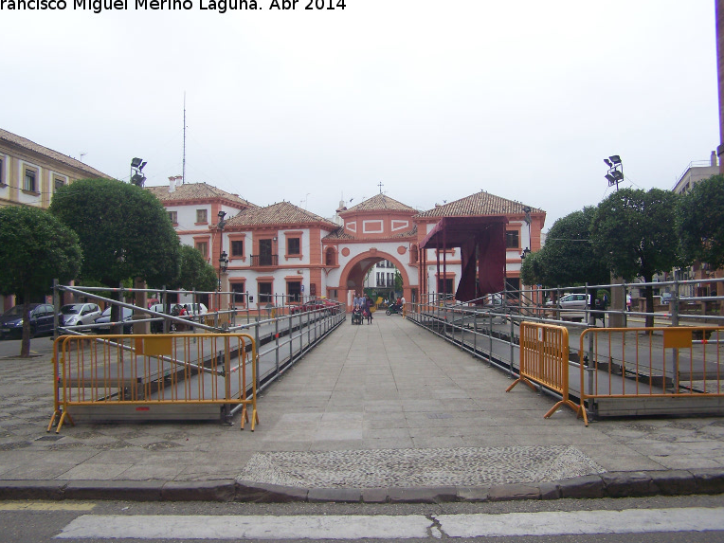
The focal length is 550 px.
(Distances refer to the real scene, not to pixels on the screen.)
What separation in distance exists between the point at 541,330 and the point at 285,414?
3354mm

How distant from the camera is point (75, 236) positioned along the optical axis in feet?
52.4

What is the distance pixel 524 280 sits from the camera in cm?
3236

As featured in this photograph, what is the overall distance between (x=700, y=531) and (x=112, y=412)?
5615 mm

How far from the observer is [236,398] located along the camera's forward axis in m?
6.60

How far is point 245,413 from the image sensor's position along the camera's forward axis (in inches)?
243

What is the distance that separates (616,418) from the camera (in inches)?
239

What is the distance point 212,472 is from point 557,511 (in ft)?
8.93

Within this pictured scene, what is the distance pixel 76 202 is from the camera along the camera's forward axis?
1890 centimetres

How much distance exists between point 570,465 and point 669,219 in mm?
14144

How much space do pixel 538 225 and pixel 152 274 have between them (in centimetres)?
3152

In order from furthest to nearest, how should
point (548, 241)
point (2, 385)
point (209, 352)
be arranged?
1. point (548, 241)
2. point (2, 385)
3. point (209, 352)

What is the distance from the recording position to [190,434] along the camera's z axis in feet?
18.9

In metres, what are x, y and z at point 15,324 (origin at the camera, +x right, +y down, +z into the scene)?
(-14.05, 2.15, 22.35)

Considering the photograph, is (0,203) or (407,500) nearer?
(407,500)

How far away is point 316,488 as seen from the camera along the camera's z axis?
429cm

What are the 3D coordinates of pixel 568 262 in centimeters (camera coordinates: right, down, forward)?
(837, -39, 2242)

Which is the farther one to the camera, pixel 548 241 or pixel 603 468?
pixel 548 241

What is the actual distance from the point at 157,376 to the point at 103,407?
26.5 inches

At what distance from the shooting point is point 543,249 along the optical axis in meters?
24.2

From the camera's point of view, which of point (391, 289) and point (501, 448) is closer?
point (501, 448)

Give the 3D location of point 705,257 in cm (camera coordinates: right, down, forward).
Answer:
(861, -36, 1384)

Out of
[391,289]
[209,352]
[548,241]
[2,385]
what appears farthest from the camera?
[391,289]
